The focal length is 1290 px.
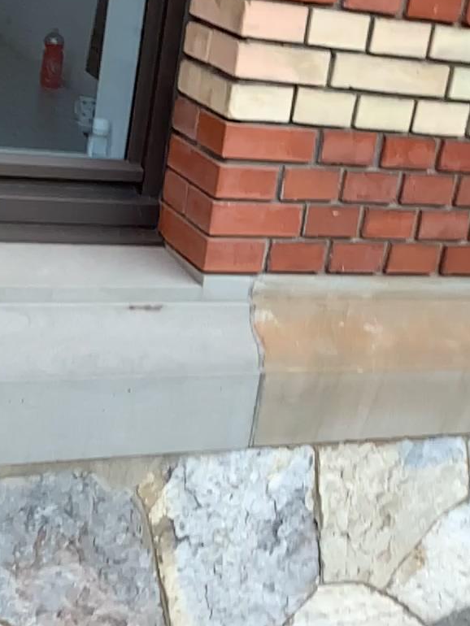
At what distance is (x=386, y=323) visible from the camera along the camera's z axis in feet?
8.18

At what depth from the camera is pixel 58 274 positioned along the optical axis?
2323 mm

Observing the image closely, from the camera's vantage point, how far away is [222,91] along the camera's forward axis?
2.31 metres

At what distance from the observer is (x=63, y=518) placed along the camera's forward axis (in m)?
2.30

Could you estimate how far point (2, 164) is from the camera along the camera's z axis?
7.80 ft

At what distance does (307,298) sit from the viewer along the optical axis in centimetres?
244

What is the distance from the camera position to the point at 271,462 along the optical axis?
2.43 m

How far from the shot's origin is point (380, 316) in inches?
98.1

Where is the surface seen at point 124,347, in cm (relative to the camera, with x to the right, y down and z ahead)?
(-19, 6, 224)

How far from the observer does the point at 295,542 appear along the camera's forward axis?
8.27ft
